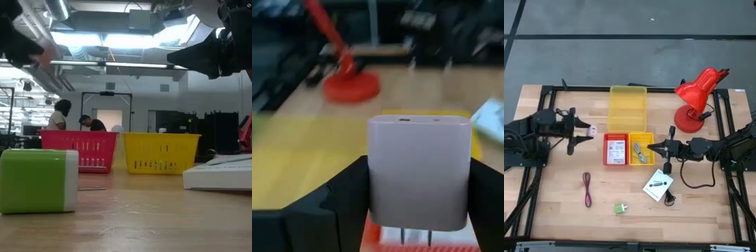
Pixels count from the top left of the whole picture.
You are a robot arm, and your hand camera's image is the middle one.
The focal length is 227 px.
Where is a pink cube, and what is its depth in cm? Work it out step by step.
Position in the image: (419, 171)
Edge pixels: (369, 171), (468, 173)
Size in the image = sqrt((468 - 369)^2 + (173 - 171)^2) = 99 px
Actual size: about 3.8 cm
Distance from the camera = focal length * actual size / size in the image = 227 * 3.8 / 99 = 8.7 cm
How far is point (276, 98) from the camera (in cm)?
54.5
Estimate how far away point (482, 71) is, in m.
0.66
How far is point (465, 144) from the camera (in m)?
0.08
